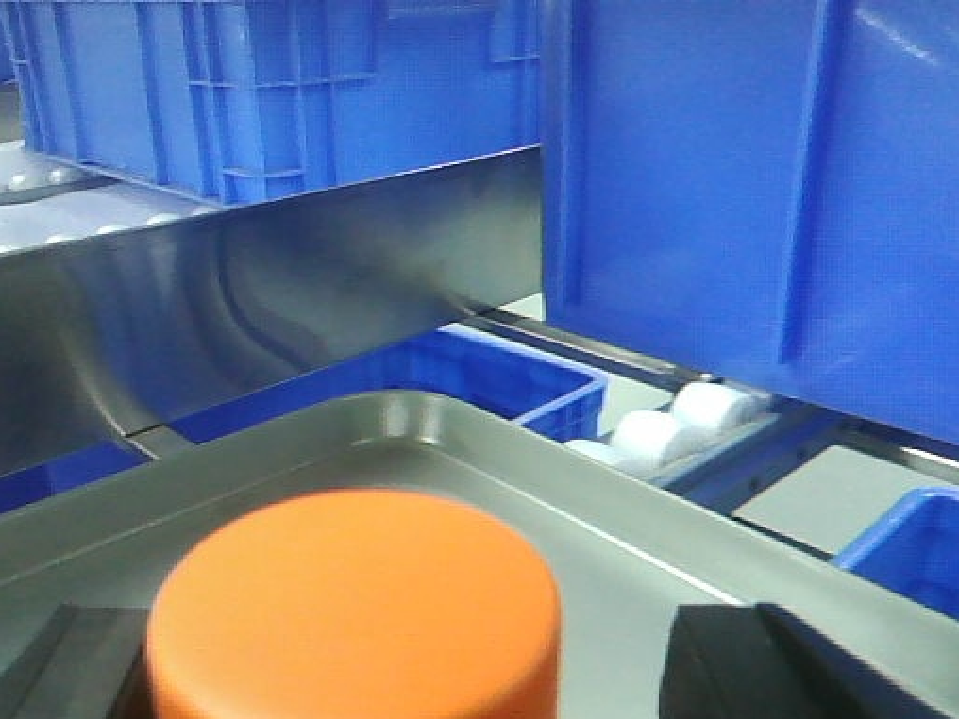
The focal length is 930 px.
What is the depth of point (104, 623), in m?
0.105
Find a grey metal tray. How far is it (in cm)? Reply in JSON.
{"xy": [635, 551], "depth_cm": 26.5}
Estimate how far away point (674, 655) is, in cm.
10.8
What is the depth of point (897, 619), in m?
0.228
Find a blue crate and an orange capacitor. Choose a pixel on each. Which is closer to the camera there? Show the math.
Blue crate: at (233, 102), depth ≈ 59.6 cm
Orange capacitor: at (353, 642), depth ≈ 9.9 cm
Compare the depths: 9.9 < 59.6
Closer to the camera: orange capacitor
